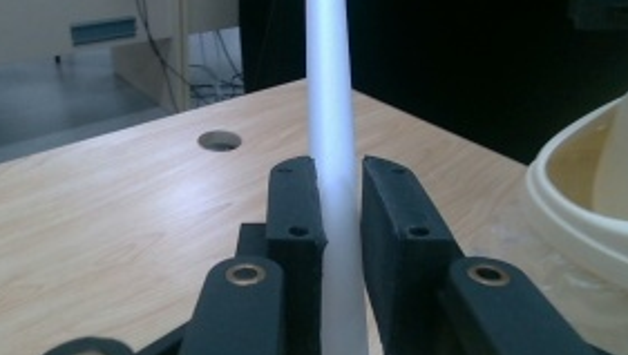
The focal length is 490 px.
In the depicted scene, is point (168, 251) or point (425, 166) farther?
point (425, 166)

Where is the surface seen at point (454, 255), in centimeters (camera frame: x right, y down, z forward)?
(2.2, 1.2, 7.8)

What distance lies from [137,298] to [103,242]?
70 mm

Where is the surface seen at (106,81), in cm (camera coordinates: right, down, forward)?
(-90.0, -41.6, 204.0)

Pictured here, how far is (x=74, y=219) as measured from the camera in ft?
1.32

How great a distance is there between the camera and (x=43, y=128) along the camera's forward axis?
164.7 centimetres

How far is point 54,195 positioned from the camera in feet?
1.41

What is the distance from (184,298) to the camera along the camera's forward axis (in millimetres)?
347

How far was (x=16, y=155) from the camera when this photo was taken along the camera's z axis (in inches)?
58.97

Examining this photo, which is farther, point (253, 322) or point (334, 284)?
point (334, 284)

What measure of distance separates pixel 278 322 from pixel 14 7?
60.51 inches

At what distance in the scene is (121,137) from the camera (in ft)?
1.73

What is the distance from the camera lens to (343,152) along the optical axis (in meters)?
0.11

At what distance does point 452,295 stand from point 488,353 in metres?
0.01

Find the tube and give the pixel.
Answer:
(331,128)

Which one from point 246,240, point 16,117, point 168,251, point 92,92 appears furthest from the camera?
point 92,92

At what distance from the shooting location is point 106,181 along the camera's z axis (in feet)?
1.49

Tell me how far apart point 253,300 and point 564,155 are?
0.28 metres
